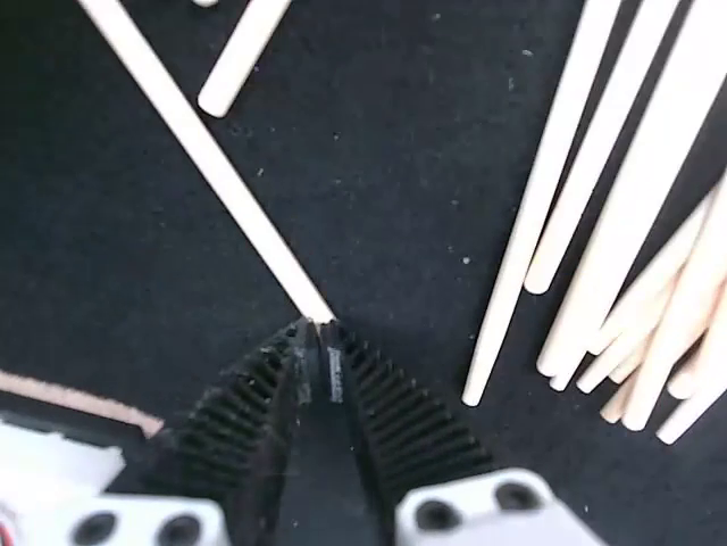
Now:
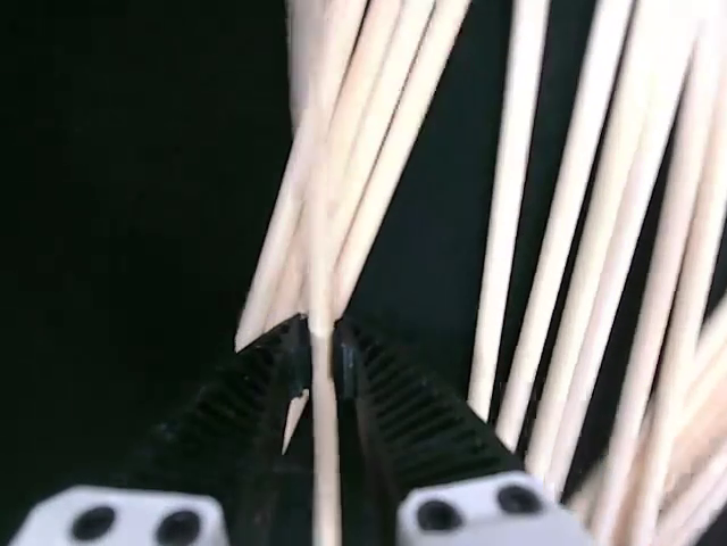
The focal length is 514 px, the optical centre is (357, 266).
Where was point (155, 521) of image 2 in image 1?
on the gripper
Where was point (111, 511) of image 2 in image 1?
on the gripper
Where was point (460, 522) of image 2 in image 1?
on the gripper
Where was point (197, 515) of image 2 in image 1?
on the gripper
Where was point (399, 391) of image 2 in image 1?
on the gripper
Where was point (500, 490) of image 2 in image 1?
on the gripper
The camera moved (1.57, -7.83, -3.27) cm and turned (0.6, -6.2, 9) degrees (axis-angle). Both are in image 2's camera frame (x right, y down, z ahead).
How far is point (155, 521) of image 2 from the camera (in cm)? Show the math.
In image 1: it moves with the camera, so can't triangulate
Depth ≈ 7.2 cm
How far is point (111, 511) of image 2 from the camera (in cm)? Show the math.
In image 1: it moves with the camera, so can't triangulate
Depth ≈ 7.4 cm
